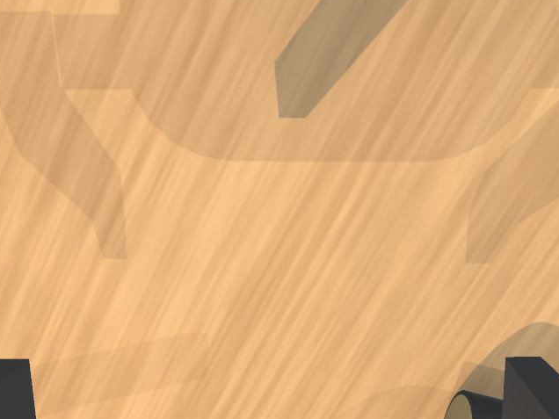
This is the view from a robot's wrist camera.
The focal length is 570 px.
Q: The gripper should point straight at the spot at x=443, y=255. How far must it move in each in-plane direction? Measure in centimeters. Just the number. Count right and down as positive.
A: (4.3, -1.3)
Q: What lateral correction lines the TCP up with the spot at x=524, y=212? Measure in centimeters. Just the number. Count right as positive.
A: 6.4
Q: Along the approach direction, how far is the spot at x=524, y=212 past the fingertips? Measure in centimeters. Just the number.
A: 4.9
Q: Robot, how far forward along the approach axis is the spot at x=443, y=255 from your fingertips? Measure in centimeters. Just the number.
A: 5.1
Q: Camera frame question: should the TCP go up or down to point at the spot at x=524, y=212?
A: up
